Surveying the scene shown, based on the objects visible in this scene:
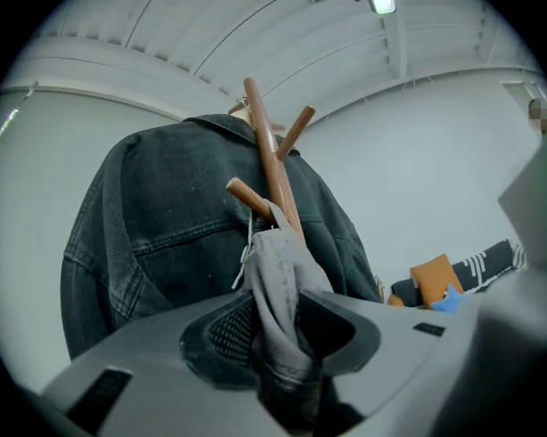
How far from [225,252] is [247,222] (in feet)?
0.131

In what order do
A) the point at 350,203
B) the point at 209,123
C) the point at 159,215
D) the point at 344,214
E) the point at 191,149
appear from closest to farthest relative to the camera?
the point at 159,215 < the point at 191,149 < the point at 209,123 < the point at 344,214 < the point at 350,203

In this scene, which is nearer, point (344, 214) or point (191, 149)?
point (191, 149)

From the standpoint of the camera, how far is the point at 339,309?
61 mm

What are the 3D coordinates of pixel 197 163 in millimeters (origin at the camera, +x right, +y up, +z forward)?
(-86, 63, 137)

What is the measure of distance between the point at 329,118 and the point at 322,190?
178.7 centimetres

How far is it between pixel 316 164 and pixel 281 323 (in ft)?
5.791

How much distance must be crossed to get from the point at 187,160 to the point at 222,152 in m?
0.050

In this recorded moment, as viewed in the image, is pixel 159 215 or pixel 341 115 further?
pixel 341 115

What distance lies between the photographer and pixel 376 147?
1.163m

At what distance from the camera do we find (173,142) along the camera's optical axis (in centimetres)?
12.7

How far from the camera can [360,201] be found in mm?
1286

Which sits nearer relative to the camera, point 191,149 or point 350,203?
point 191,149

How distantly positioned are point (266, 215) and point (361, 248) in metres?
0.275

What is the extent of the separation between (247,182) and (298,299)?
15.2 centimetres

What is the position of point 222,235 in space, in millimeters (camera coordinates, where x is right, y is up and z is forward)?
(-51, -17, 129)

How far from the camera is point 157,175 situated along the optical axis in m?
0.106

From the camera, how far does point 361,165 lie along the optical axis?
1.274 meters

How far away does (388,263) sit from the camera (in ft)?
3.549

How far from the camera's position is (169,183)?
112mm

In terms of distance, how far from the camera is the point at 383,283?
1.091 meters

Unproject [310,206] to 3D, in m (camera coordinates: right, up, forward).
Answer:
(0.066, 0.021, 0.237)

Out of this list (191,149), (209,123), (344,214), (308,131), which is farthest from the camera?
(308,131)
